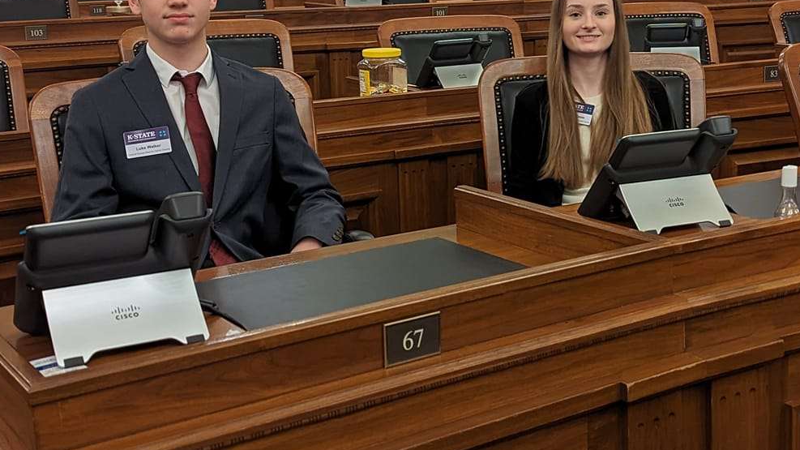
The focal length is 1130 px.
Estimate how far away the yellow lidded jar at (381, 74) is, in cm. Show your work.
Endpoints: (358, 72), (407, 72)
Real span ~ 14.8 cm
Span in pixels = 407 - 358 = 49 px
Depth = focal length * real span / span in pixels = 1130 * 14.8 / 49 = 341.3 cm
